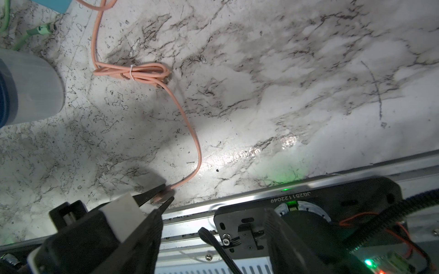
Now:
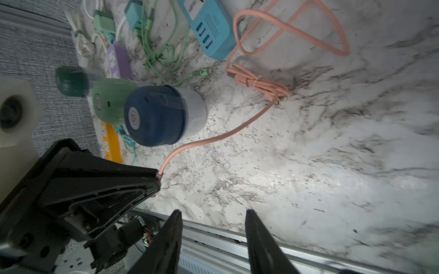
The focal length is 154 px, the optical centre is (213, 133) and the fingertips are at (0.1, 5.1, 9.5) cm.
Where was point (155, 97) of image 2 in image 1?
out of view
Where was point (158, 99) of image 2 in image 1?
out of view
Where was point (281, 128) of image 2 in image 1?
[144, 87]
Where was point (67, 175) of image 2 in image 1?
out of view
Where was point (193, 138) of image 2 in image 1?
[55, 122]
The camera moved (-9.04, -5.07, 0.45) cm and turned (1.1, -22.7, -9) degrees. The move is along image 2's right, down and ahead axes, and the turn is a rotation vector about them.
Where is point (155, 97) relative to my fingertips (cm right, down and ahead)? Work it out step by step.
In image 1: out of view, so can't triangulate
Estimated depth ~ 20.4 cm
Right of the camera ~ -7.7 cm
Down from the camera ~ -4.4 cm
From the fingertips = (right, down, depth) - fingertips = (-7.7, -4.4, 20.4) - (0.1, 5.1, 9.5) = (-7.8, -9.5, 10.9) cm
Between the fingers? no
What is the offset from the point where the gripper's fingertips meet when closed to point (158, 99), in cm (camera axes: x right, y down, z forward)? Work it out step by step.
In image 1: out of view, so can't triangulate
Estimated depth ~ 20.4 cm
Right of the camera ~ -7.4 cm
Down from the camera ~ -4.1 cm
From the fingertips = (right, down, depth) - fingertips = (-7.4, -4.1, 20.4) - (0.1, 5.1, 9.5) = (-7.5, -9.2, 10.9) cm
Between the fingers? no
